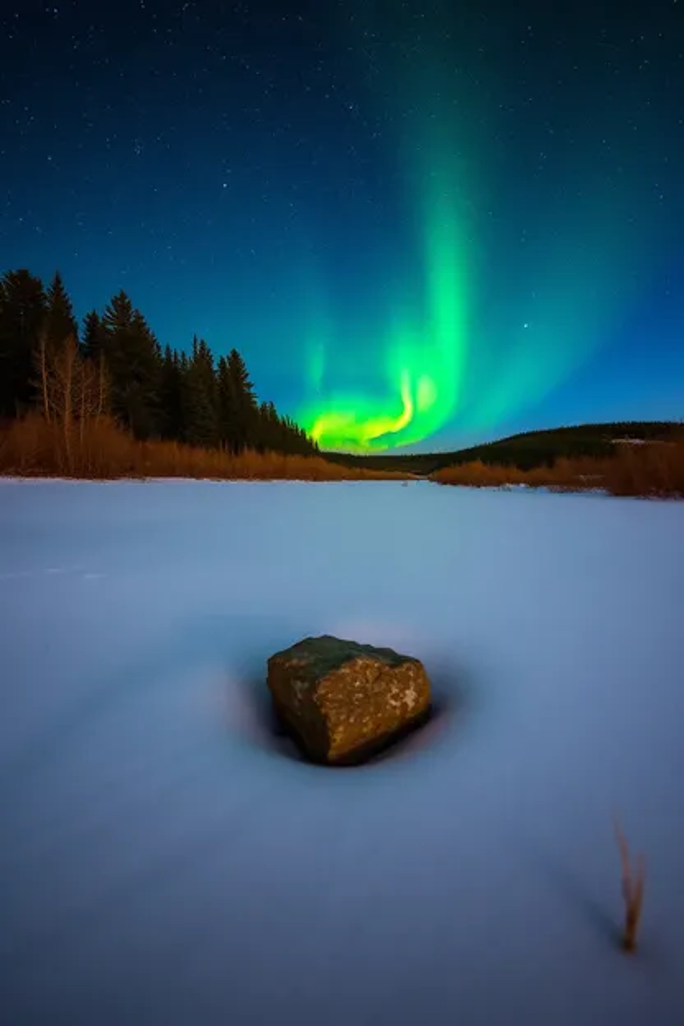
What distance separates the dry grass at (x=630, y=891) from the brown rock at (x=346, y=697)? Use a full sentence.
In the real scene, the dry grass at (x=630, y=891) and the brown rock at (x=346, y=697) are separated by 68.8 cm, point to point.
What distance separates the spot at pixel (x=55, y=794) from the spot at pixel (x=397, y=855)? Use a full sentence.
In the real scene, the spot at pixel (x=55, y=794) and the spot at pixel (x=397, y=855) are separated by 74.0 cm, point to point.
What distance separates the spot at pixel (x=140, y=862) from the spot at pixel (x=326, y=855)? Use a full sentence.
In the real scene, the spot at pixel (x=140, y=862) and the spot at pixel (x=326, y=855) are separated by 35.0 cm, point to point.
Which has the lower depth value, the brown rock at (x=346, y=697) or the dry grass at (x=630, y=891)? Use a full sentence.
Of the brown rock at (x=346, y=697) and the dry grass at (x=630, y=891), nearest the camera position is the dry grass.
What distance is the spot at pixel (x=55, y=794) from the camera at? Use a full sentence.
Judging by eye, the spot at pixel (x=55, y=794) is 119.6 cm from the camera.
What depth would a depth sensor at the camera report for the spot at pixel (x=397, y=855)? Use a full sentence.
The spot at pixel (x=397, y=855) appears at a camera distance of 105.7 cm.
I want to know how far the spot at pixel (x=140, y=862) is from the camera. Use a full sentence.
The depth of the spot at pixel (x=140, y=862) is 104.4 cm.
